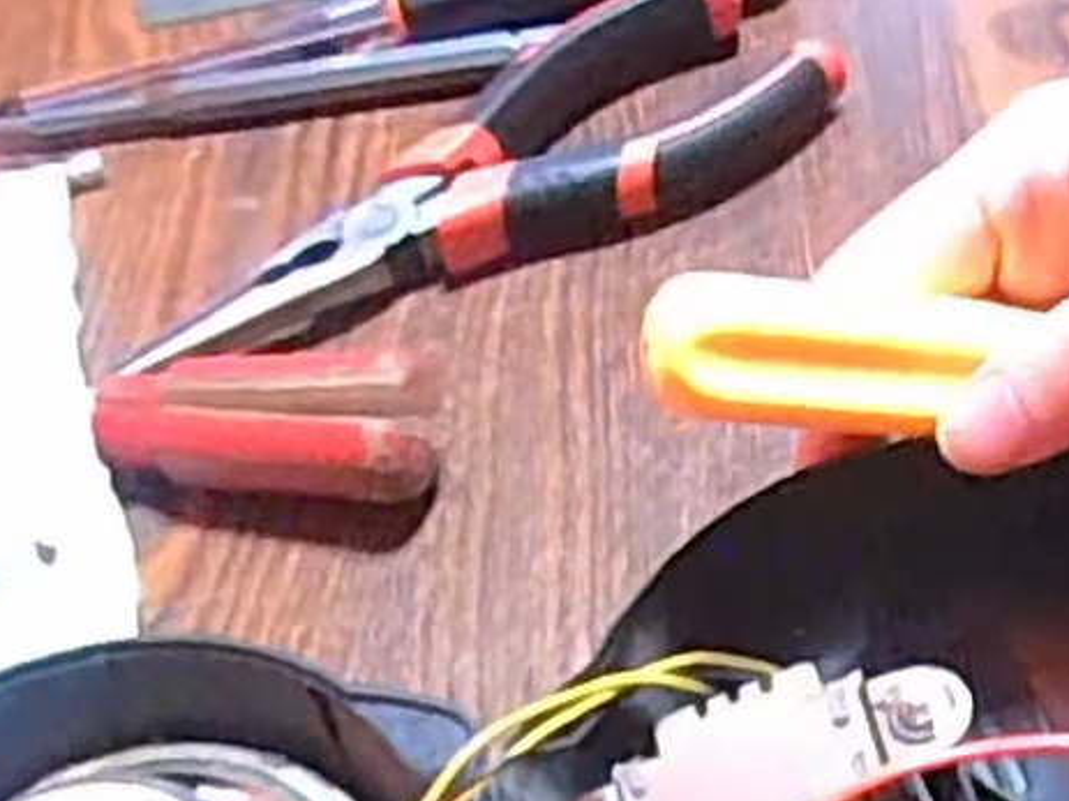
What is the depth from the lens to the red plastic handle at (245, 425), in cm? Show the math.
Edges: (97, 443), (434, 438)
Real size across the line of sight ≈ 6.2 cm
Apparent size = √((434 - 97)² + (443 - 438)²) = 337 px
Focal length ≈ 1660 px
Depth = focal length · real size / apparent size = 1660 · 6.2 / 337 = 30.5 cm
